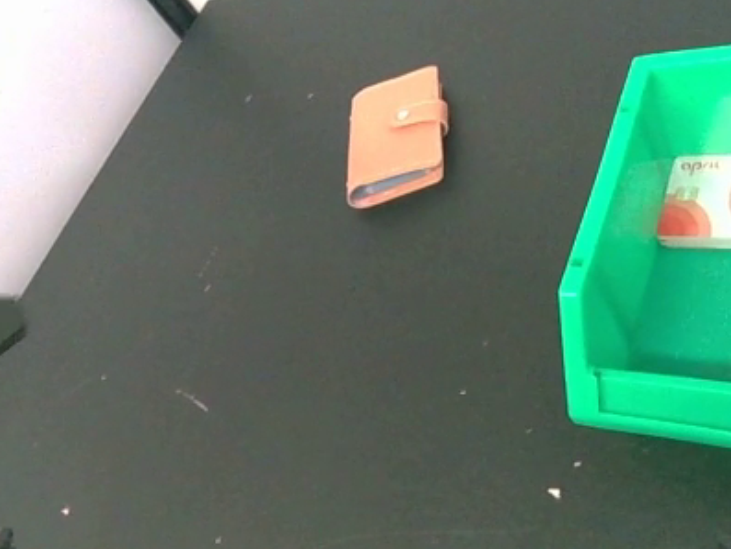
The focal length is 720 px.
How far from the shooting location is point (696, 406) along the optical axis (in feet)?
0.99

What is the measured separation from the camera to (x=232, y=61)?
781 mm

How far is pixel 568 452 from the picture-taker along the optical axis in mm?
359

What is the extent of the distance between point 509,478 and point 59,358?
0.44m

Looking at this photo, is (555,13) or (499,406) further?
(555,13)

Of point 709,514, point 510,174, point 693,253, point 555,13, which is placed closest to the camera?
point 709,514

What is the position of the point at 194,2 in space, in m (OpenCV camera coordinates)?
(-0.218, -0.345, 0.932)

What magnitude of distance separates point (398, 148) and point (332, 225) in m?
0.07

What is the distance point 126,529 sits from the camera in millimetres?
478

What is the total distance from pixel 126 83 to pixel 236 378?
0.53m

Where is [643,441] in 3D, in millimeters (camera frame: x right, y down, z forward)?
(133, 80, 344)

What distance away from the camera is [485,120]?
0.53 m

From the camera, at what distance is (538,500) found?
352 millimetres

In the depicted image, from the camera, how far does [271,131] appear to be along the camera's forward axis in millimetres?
664

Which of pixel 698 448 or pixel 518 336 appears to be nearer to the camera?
pixel 698 448

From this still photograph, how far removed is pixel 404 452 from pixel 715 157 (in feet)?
0.76

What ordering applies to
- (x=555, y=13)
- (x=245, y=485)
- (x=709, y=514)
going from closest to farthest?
(x=709, y=514) → (x=245, y=485) → (x=555, y=13)

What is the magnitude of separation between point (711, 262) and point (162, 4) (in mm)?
757

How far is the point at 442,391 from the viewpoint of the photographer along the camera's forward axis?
416 millimetres

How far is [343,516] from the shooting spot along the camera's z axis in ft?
1.32

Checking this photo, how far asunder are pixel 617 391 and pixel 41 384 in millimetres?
509

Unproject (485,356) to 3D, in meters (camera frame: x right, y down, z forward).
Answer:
(0.069, 0.047, 0.416)

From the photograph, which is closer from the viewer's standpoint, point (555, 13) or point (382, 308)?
point (382, 308)
